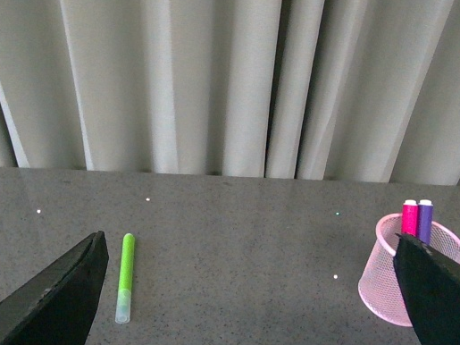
The left/right gap between the gripper fingers and the purple pen at (424,206) measures 218 mm right.
The green marker lies to the gripper's left.
To line the gripper up with the green marker in its own frame, it must move 257 mm down.
The approach depth from the fingertips to the green marker is about 255 mm.
